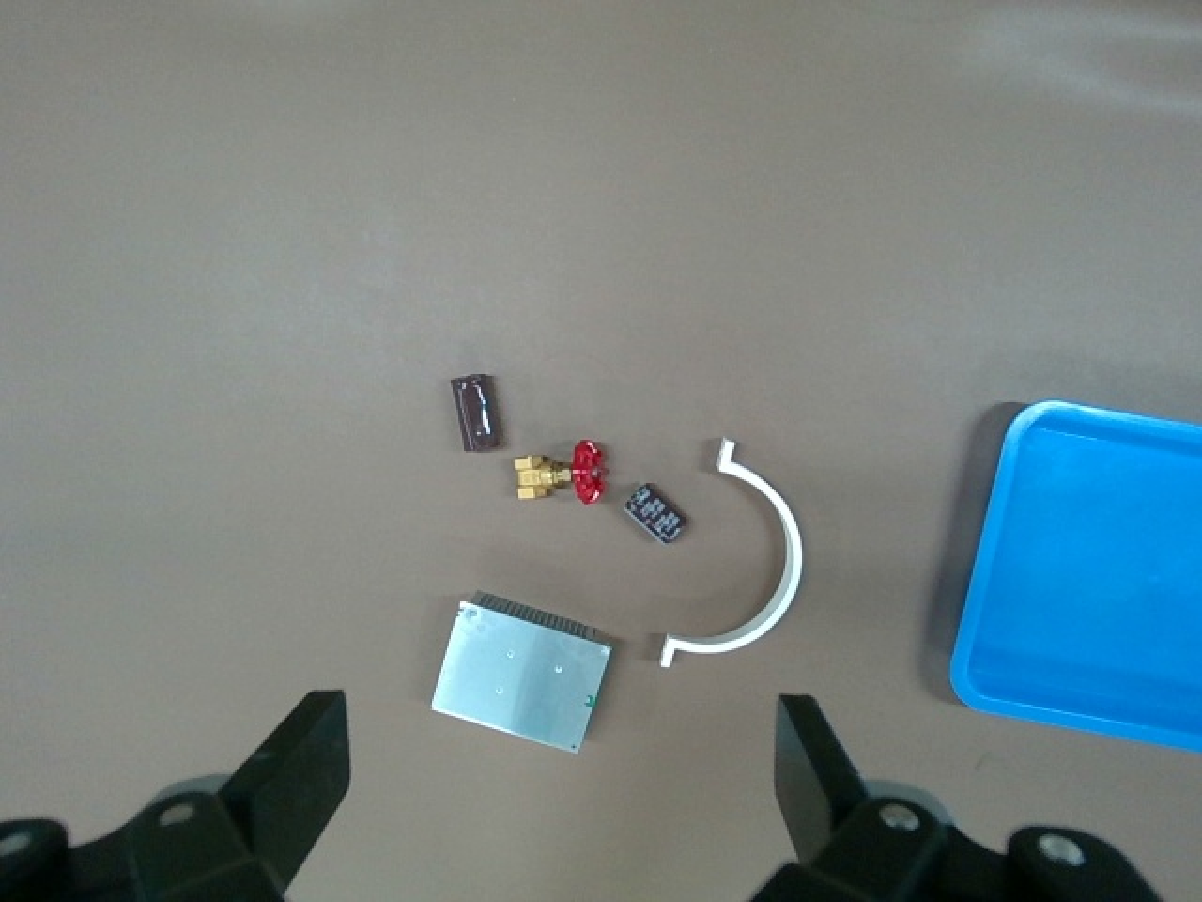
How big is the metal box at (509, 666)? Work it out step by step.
Actual size ~ 13.1 cm
Opposite edges: (447, 647), (597, 694)
Size in the image = sqrt((597 - 447)**2 + (694 - 647)**2) = 157 px
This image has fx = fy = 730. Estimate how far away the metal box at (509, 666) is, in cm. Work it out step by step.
Distance = focal length * actual size / size in the image = 730 * 13.1 / 157 = 60.9 cm
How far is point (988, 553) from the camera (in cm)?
58.6
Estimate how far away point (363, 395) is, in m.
0.622
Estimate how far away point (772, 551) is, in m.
0.625
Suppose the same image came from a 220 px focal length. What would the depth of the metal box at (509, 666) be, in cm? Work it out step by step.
Distance = focal length * actual size / size in the image = 220 * 13.1 / 157 = 18.4 cm
